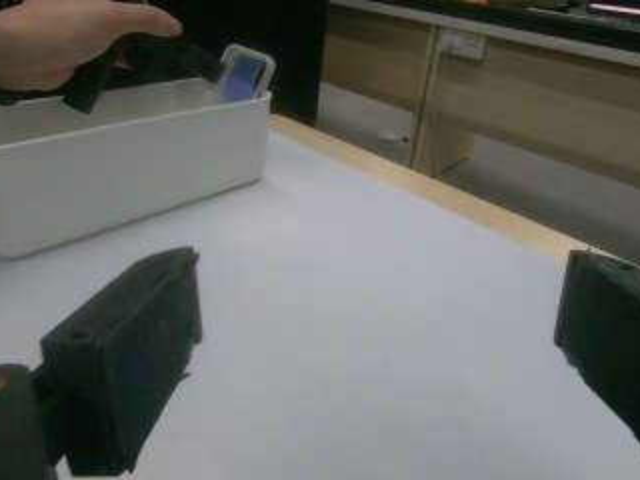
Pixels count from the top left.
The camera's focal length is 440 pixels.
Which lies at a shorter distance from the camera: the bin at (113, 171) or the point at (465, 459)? The point at (465, 459)
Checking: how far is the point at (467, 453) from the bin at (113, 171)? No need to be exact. 33 centimeters
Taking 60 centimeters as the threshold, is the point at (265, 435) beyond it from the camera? No
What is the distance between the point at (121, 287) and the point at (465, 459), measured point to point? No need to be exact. 23 centimeters
